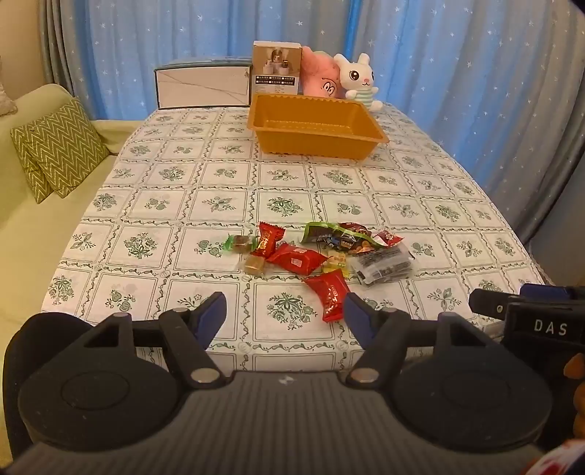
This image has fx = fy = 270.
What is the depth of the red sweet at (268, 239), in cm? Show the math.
True span ≈ 4.3 cm
Opposite edges: (263, 257), (272, 225)
Span in the image = √((272 - 263)² + (257 - 225)²) = 33 px
Depth = focal length × true span / span in the image = 270 × 4.3 / 33 = 35.2 cm
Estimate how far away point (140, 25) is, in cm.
80.6
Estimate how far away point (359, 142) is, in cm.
48.8
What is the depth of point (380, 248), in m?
0.343
